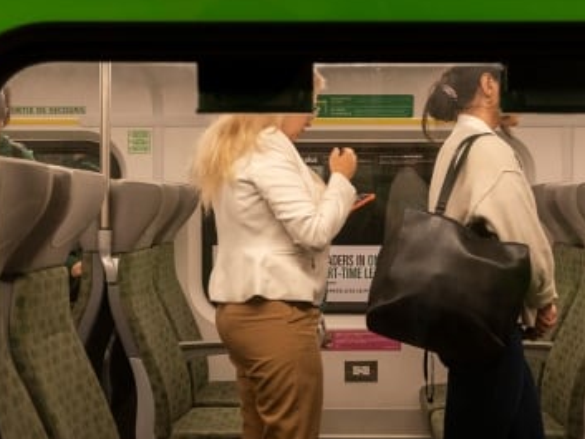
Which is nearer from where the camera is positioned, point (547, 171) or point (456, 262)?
point (456, 262)

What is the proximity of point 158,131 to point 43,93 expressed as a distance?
0.59m

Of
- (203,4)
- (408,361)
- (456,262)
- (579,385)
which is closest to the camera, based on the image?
(203,4)

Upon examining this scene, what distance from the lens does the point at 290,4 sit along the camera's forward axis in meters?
1.43

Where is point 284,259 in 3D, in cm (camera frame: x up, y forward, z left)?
(-11, 285, 2)

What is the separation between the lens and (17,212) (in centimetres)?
225

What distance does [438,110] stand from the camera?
104 inches

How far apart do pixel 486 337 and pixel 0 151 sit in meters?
1.93

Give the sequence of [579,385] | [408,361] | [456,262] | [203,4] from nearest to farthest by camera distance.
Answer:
1. [203,4]
2. [456,262]
3. [579,385]
4. [408,361]

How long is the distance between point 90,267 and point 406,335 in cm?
299

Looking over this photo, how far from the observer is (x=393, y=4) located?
1.42 m

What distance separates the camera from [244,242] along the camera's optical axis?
2853mm

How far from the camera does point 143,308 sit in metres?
4.92

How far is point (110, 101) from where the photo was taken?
5.18 meters

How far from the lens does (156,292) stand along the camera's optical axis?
534 cm

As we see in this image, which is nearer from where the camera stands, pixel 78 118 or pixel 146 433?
pixel 146 433

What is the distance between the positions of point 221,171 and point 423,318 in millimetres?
1053

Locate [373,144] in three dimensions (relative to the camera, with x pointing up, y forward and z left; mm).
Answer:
(364, 5131, -397)

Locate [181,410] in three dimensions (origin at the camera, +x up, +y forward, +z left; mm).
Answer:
(-863, 4823, 499)

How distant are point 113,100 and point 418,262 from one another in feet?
11.3

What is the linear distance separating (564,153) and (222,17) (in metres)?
4.16

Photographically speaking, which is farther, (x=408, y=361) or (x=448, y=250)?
(x=408, y=361)

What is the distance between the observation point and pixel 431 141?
511 cm
